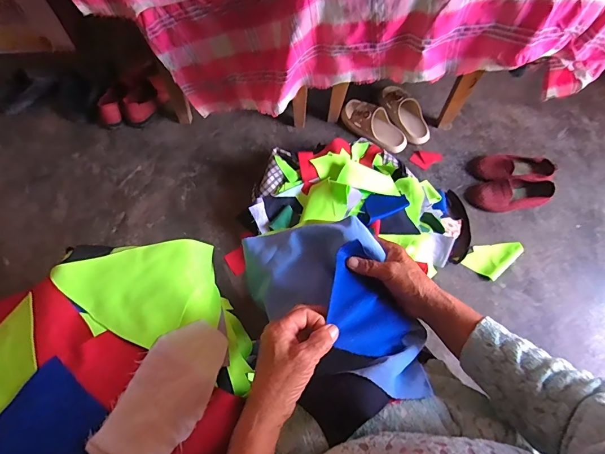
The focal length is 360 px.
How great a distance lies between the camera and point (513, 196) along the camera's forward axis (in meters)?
1.019

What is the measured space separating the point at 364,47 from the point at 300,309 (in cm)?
58.8

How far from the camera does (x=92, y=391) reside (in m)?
0.406

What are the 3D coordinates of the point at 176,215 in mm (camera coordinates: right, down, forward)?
(-335, -29, 970)

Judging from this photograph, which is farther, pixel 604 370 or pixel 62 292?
pixel 604 370

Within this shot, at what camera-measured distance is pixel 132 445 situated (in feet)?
1.284

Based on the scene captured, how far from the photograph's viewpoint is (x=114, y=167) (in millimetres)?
1025

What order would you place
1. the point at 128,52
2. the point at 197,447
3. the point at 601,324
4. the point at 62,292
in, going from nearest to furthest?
the point at 197,447, the point at 62,292, the point at 601,324, the point at 128,52

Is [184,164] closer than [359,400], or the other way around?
[359,400]

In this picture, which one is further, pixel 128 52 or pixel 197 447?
pixel 128 52

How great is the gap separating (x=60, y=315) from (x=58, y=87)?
97.0 centimetres

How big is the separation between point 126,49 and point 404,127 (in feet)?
3.019

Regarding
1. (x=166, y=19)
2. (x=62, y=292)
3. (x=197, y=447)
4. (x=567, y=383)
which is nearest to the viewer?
(x=567, y=383)

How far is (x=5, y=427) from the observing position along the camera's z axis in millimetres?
391

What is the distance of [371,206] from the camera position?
90.6cm

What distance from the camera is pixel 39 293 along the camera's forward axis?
1.457ft

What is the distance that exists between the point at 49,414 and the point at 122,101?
88.8 centimetres

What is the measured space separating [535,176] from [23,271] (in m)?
1.367

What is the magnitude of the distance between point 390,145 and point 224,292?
2.065 feet

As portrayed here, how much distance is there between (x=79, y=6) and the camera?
0.771 meters

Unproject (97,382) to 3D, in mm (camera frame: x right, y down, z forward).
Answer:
(-232, 176, 411)

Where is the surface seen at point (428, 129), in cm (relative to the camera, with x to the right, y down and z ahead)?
(38.5, -30.0, 111.6)

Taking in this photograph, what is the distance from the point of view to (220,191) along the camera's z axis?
1000mm
